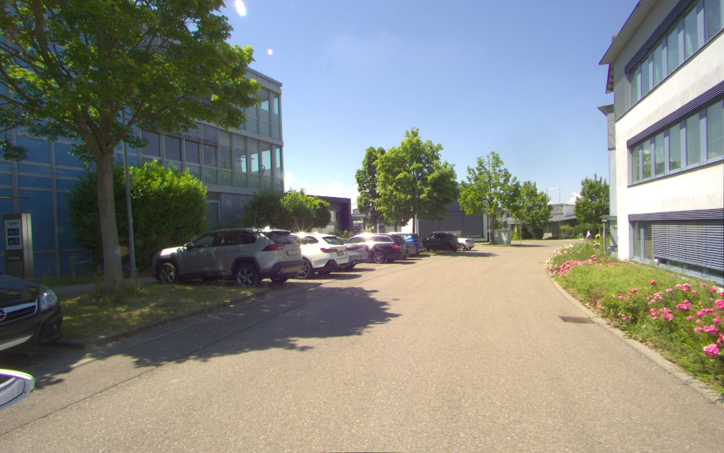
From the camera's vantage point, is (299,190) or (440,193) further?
(440,193)

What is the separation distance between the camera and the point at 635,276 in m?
8.07

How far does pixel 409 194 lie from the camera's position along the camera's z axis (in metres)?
25.5

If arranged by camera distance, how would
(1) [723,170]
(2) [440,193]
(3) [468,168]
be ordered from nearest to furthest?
(1) [723,170], (2) [440,193], (3) [468,168]

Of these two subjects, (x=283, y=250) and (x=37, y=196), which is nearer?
(x=283, y=250)

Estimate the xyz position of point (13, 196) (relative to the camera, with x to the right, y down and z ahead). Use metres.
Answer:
(-11.04, -1.13, 11.70)

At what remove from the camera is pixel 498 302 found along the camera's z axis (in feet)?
27.4

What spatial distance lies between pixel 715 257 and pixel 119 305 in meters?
15.1

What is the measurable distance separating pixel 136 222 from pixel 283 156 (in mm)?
15296

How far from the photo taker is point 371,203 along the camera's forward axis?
3096cm

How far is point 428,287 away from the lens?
35.3 ft

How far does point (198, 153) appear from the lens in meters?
23.0

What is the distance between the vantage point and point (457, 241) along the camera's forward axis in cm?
2952

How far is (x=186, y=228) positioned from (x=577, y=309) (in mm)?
13247

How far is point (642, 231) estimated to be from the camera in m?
15.8

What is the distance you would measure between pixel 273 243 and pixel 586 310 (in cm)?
737

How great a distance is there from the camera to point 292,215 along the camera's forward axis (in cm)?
2119

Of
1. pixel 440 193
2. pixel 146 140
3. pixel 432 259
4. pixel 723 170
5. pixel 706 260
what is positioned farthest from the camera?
pixel 440 193

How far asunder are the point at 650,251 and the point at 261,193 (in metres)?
19.9

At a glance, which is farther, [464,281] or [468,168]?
[468,168]

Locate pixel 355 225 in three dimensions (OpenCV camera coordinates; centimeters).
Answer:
(-119, -123, 6379)

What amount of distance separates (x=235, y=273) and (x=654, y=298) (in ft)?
29.7

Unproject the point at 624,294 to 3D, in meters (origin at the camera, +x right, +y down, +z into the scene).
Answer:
(4.68, 1.04, 6.60)
